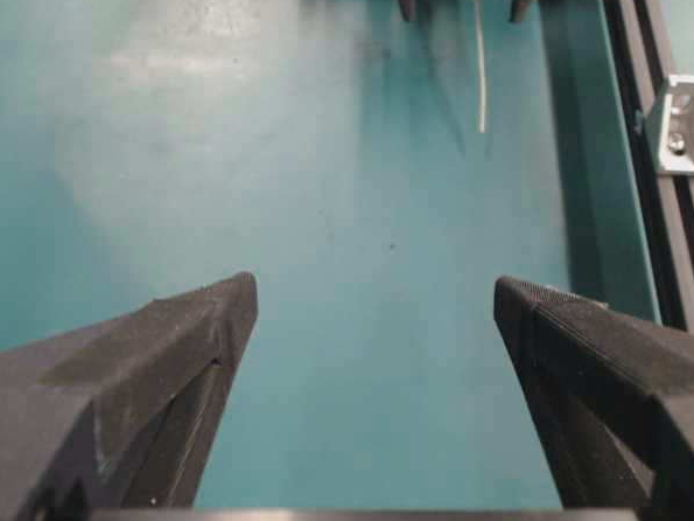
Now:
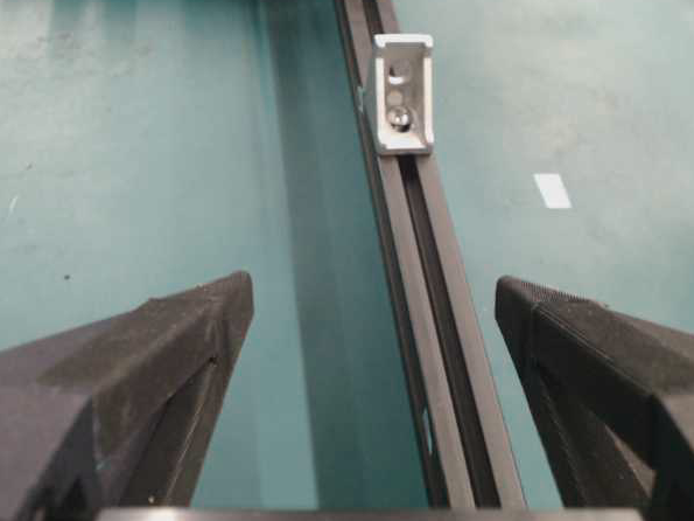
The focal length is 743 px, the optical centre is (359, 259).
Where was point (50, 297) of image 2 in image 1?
[380, 263]
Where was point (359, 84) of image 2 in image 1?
[638, 108]
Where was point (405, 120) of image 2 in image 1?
[681, 145]
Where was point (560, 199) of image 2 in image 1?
out of view
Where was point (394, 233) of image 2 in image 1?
[670, 242]
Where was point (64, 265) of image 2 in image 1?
[389, 239]
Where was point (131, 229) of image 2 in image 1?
[437, 214]
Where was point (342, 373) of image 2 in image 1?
hidden
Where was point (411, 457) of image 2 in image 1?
hidden
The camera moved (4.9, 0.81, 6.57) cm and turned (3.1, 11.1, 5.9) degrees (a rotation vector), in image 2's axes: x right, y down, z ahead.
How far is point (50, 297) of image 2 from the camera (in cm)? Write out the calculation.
In image 1: (380, 263)
Lens distortion: small
Without the rotation = (380, 263) rotated by (-3.1, -11.1, -5.9) degrees = (237, 309)
Disparity in x = 237 - 50 = 187 px
Pixels from centre = 237 - 359 = -122 px
Depth = (focal length × move right - pixels from centre × move ahead) / disparity = (743 × 4.9 - (-122) × 6.57) / 187 = (3640.7 - (-801.54)) / 187 = 4442.24 / 187 = 23.8 cm
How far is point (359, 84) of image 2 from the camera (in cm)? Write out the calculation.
In image 1: (638, 108)
Lens distortion: small
Without the rotation = (638, 108) rotated by (-3.1, -11.1, -5.9) degrees = (468, 137)
Disparity in x = 468 - 359 = 109 px
Pixels from centre = 468 - 359 = 109 px
Depth = (focal length × move right - pixels from centre × move ahead) / disparity = (743 × 4.9 - 109 × 6.57) / 109 = (3640.7 - 716.13) / 109 = 2924.57 / 109 = 26.8 cm
